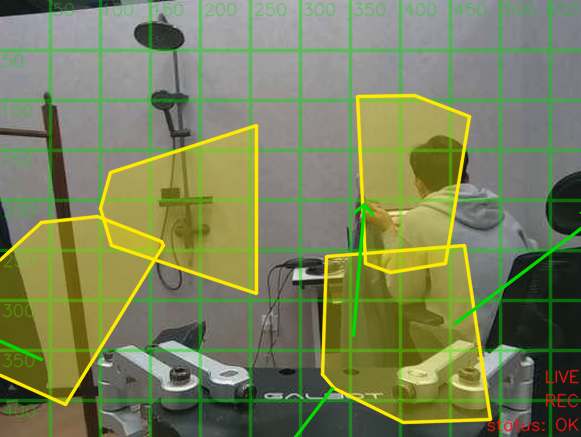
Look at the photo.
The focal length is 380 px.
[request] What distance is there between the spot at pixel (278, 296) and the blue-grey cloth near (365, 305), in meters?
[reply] Approx. 0.96 metres.
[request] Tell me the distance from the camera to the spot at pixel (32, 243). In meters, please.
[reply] Approx. 2.21 metres.
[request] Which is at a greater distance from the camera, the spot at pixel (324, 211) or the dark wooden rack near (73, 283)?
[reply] The spot at pixel (324, 211).
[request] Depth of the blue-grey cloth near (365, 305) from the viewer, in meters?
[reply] Approx. 1.35 metres.
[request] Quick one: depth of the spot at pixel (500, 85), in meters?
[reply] Approx. 2.15 metres.
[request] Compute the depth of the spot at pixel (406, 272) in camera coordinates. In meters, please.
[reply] Approx. 1.28 metres.
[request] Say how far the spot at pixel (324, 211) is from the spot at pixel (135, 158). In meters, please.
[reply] Approx. 1.12 metres.
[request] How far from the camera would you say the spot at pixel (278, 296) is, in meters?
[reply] Approx. 2.24 metres.
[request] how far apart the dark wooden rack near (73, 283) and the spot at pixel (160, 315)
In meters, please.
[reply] Approx. 0.85 metres.
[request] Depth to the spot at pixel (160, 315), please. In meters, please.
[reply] Approx. 2.28 metres.
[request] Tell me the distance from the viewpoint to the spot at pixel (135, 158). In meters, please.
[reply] Approx. 2.19 metres.
